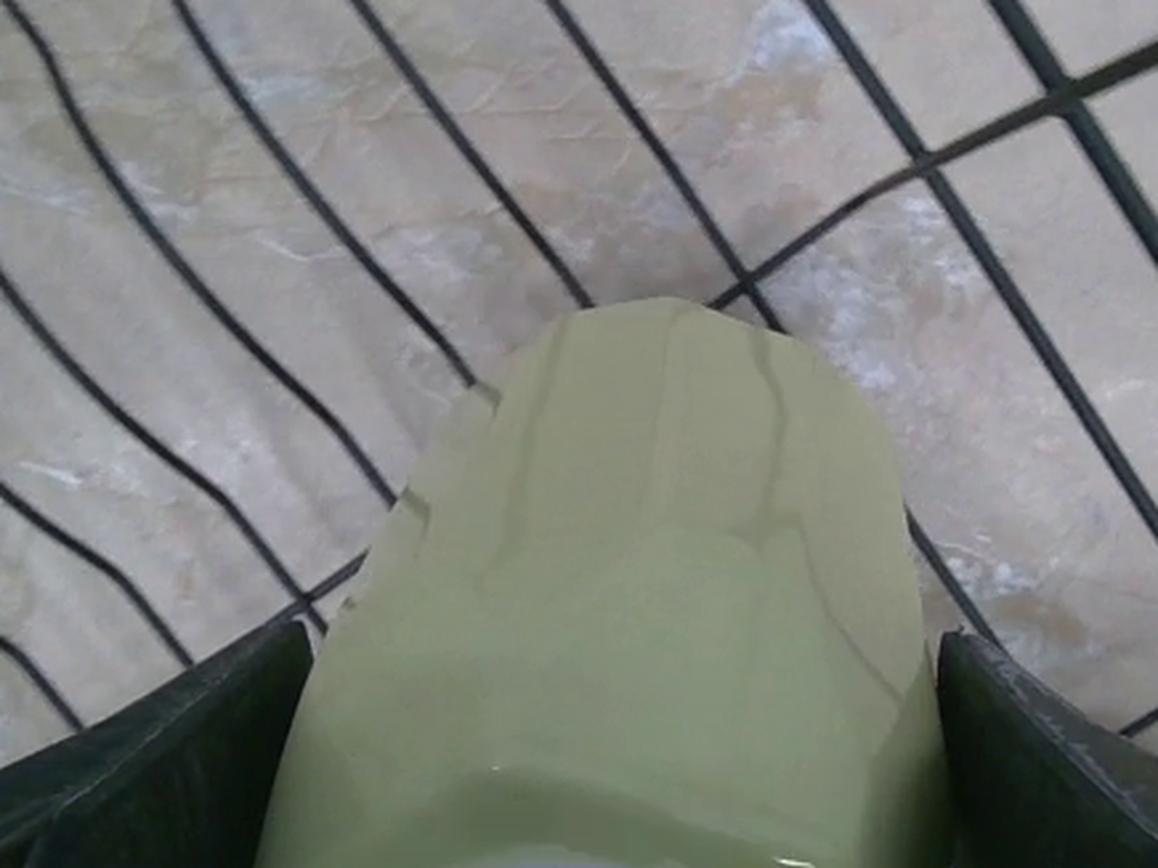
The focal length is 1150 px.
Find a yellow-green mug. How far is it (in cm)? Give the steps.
Location: (636, 619)
Opposite edges: (304, 696), (933, 696)
Size in pixels = 933 - 304 = 629 px
True size ≈ 6.7 cm
Depth = focal length * true size / size in pixels = 1150 * 6.7 / 629 = 12.2 cm
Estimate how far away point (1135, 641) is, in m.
0.25
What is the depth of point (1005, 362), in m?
0.24
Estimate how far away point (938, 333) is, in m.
0.24
